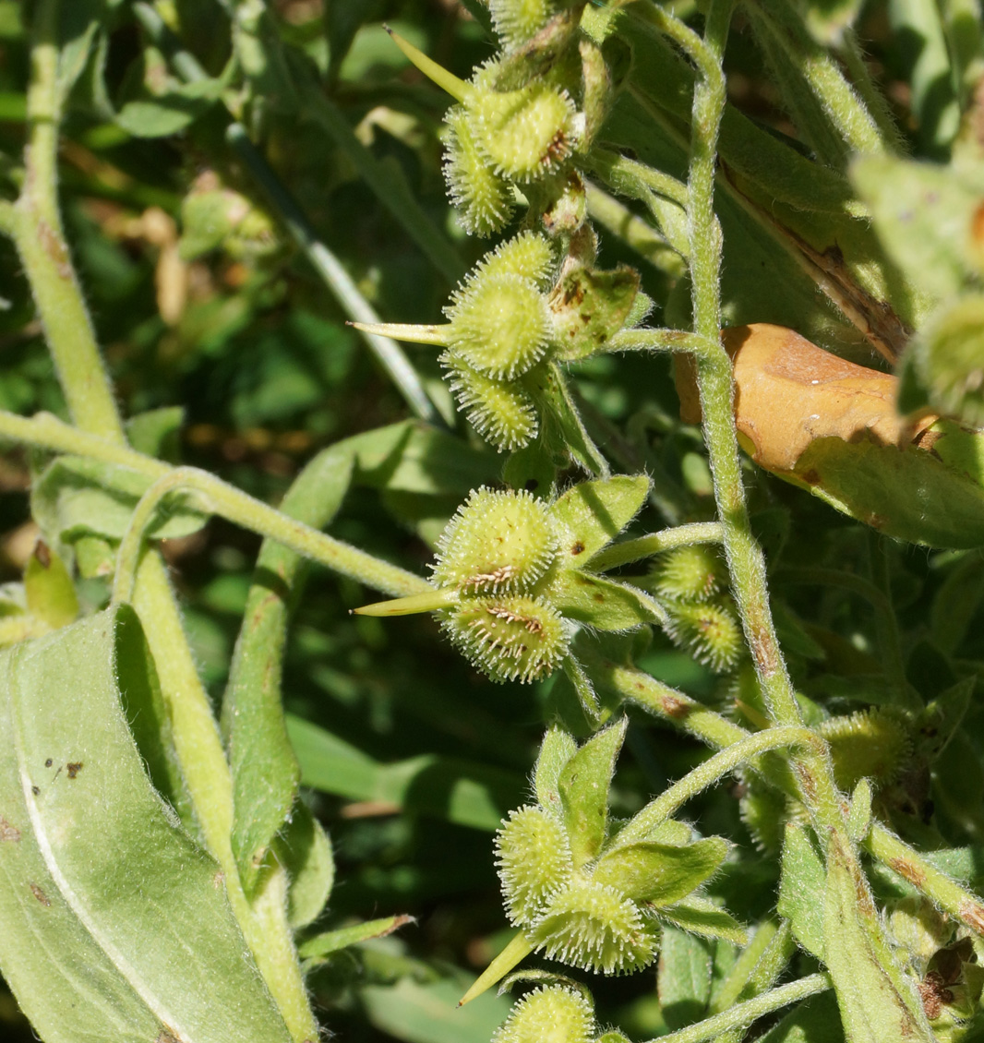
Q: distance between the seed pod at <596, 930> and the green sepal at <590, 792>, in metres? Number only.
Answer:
0.006
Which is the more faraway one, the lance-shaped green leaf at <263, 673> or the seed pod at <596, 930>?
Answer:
lance-shaped green leaf
